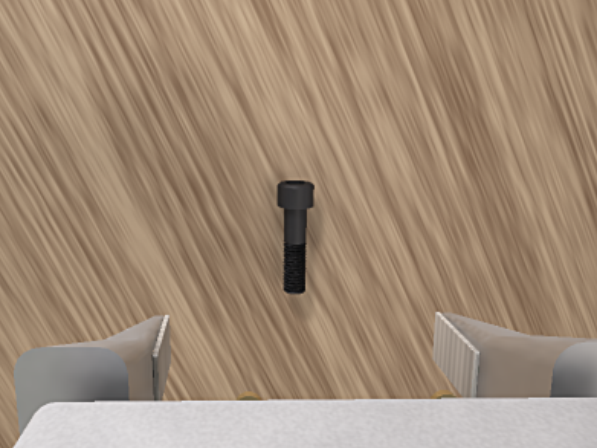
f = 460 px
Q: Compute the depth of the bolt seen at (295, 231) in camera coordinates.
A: 9.2 inches
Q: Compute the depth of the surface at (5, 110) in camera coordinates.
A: 8.1 inches
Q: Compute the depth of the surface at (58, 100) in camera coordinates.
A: 8.3 inches
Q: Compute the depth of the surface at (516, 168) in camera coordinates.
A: 10.3 inches
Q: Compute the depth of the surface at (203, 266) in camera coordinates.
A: 9.7 inches
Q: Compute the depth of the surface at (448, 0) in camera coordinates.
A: 9.1 inches
